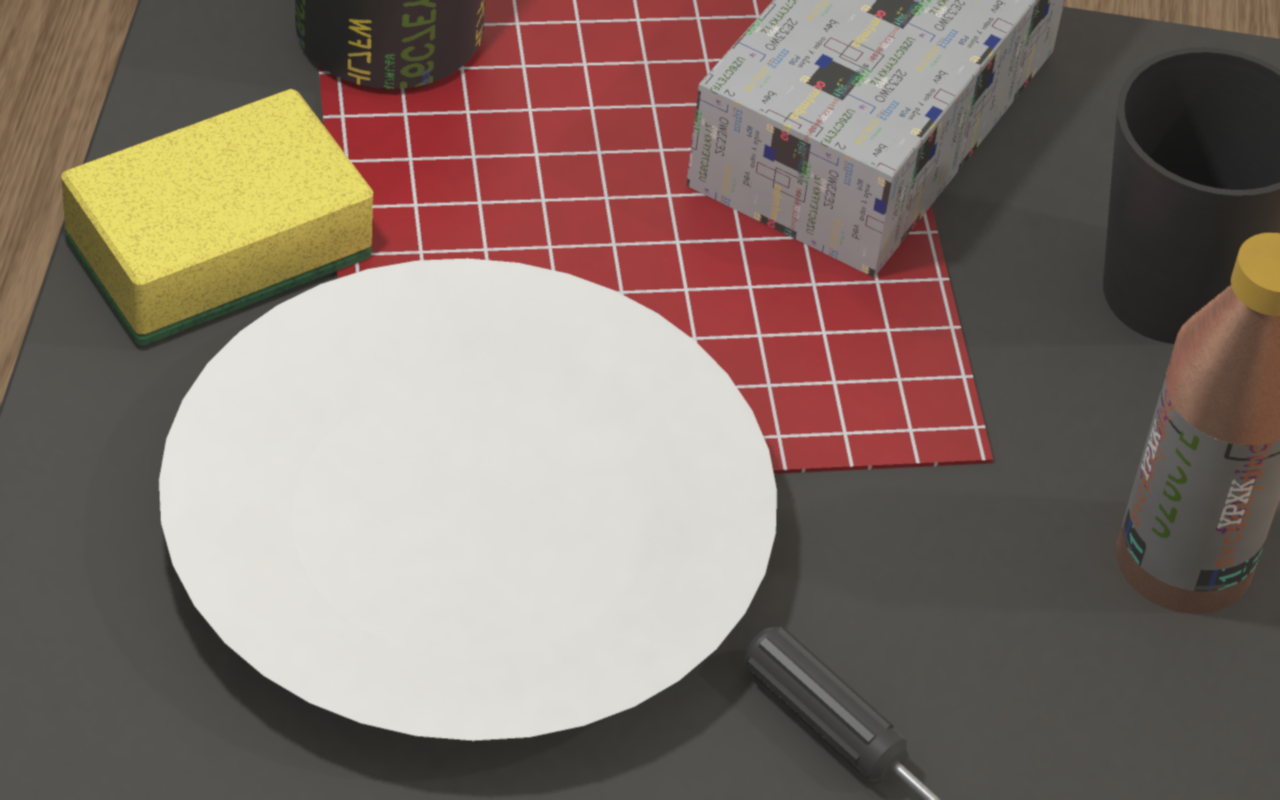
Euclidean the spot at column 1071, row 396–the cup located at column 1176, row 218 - 0.3 ft.
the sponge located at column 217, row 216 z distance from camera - 4.8 ft.
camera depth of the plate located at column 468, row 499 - 4.6 ft.
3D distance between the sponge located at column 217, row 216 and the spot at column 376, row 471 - 0.4 ft.
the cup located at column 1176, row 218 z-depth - 4.7 ft.
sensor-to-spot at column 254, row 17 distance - 5.2 ft.
